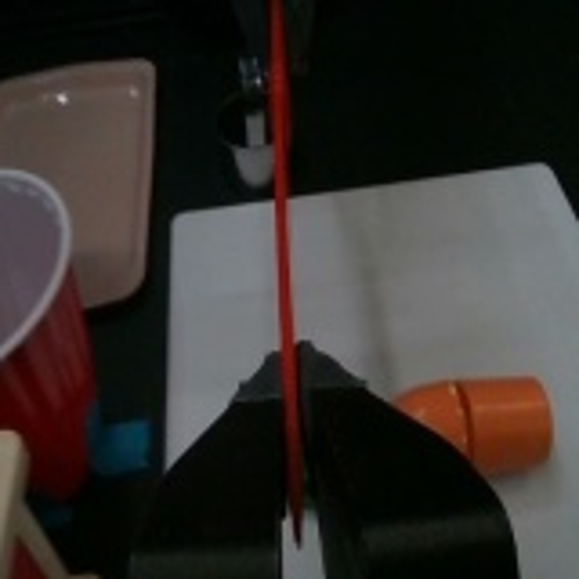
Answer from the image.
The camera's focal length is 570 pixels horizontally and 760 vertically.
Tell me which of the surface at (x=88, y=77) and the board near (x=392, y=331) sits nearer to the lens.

the board near (x=392, y=331)

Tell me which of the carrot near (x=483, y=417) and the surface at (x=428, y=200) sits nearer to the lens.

the carrot near (x=483, y=417)

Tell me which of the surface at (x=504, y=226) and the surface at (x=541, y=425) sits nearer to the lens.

the surface at (x=541, y=425)

